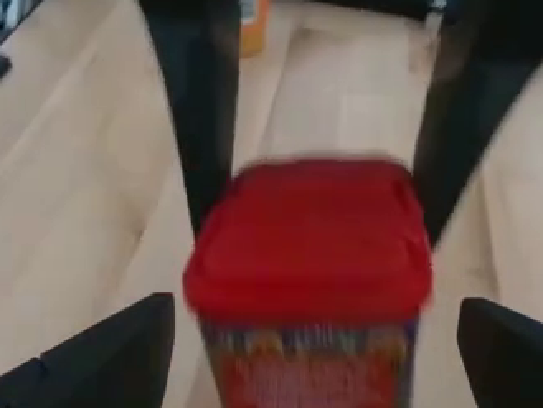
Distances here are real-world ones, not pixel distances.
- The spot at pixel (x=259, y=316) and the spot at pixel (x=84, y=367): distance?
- 0.032 meters
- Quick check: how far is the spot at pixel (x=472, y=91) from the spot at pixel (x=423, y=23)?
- 0.364 meters
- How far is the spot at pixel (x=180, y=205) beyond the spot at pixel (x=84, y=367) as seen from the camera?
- 0.220 meters
